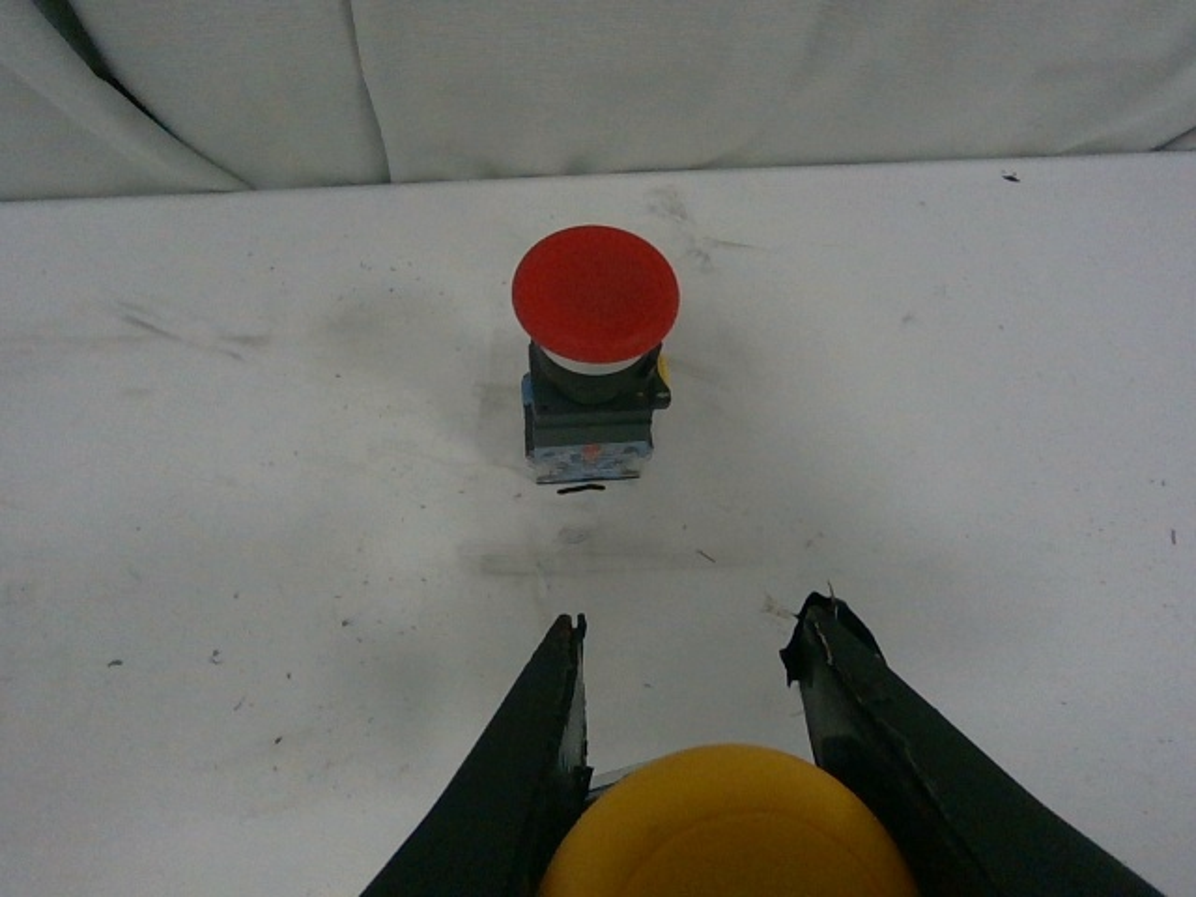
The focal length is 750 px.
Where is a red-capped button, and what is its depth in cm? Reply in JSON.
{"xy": [595, 294], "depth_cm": 17.0}
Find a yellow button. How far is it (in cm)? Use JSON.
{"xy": [720, 821], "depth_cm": 6.6}
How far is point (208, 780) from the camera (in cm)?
18.7
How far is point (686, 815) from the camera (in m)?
0.066
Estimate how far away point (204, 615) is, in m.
0.206
